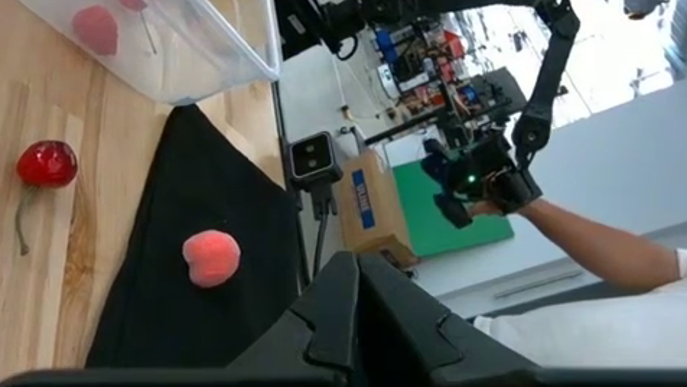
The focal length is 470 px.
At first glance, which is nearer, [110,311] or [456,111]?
[110,311]

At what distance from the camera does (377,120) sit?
3.80 metres

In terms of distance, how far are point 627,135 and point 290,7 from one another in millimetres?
2743

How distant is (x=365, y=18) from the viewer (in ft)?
2.71

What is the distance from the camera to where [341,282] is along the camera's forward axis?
0.281 feet

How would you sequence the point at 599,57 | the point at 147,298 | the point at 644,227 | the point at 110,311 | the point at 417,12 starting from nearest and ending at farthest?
the point at 110,311, the point at 147,298, the point at 417,12, the point at 644,227, the point at 599,57

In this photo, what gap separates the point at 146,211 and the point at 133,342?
74 millimetres

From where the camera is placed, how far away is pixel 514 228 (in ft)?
10.05

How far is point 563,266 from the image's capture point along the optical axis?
9.437 feet

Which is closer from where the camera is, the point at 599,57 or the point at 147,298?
the point at 147,298

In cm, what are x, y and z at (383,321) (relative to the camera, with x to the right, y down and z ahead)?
(0.7, 2.1, 7.8)

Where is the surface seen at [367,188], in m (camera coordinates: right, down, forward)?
(0.154, -0.033, 3.128)

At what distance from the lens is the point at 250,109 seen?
45.7 cm

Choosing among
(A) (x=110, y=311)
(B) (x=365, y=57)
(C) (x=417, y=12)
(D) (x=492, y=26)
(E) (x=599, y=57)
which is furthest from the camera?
(B) (x=365, y=57)

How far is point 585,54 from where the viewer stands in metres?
3.23

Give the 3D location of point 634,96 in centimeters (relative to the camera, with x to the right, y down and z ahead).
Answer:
(186.3, -62.5, 307.2)

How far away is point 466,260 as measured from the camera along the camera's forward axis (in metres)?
3.11

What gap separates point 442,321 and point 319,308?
19 mm

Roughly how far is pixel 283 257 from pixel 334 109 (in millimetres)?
3523

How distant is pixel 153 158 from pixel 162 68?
56 mm

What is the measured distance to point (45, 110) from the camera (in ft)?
0.73

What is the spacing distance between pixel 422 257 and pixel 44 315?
307.9 centimetres

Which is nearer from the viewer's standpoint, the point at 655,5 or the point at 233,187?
the point at 233,187
